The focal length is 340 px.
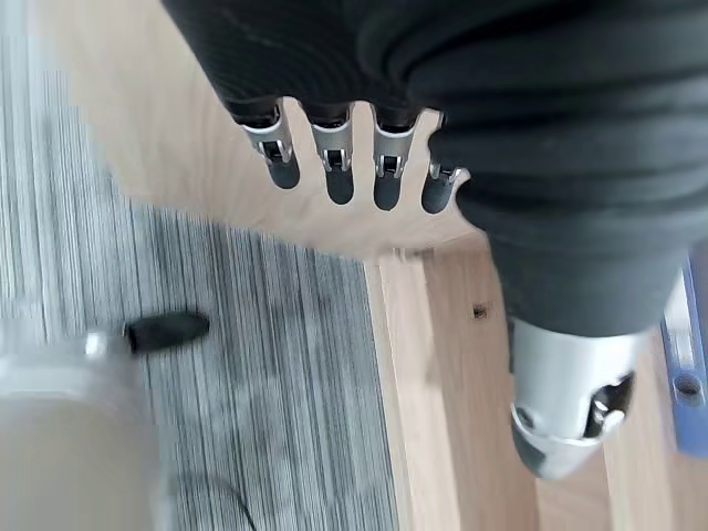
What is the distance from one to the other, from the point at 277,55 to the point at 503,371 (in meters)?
0.80

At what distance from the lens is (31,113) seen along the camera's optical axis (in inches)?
21.59

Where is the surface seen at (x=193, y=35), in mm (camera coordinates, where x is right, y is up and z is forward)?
(-31, 46, 65)

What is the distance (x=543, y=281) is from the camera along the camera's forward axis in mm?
58

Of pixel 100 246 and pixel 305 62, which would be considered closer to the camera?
pixel 305 62

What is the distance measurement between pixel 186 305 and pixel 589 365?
24.77 inches

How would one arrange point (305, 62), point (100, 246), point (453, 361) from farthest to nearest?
1. point (453, 361)
2. point (100, 246)
3. point (305, 62)

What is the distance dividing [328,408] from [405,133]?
62.2 cm

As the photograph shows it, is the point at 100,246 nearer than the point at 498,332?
Yes

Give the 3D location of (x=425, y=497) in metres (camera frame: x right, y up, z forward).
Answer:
(0.123, -0.403, 0.663)

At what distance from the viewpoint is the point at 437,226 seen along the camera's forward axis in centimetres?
51.8

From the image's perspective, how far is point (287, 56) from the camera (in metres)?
0.07

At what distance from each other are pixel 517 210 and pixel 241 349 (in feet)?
2.06

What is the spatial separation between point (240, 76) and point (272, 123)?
0.04 metres

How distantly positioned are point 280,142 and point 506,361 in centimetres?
75.7

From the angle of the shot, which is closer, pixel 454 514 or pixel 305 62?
pixel 305 62

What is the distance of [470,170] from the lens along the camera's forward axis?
61 millimetres

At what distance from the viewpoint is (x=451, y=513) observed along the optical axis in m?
0.68

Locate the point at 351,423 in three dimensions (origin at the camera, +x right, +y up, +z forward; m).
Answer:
(-0.019, -0.275, 0.694)

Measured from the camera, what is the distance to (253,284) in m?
0.64

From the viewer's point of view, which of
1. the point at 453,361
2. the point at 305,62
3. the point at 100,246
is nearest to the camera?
the point at 305,62

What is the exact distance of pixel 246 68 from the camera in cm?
7.1

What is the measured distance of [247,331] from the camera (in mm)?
628
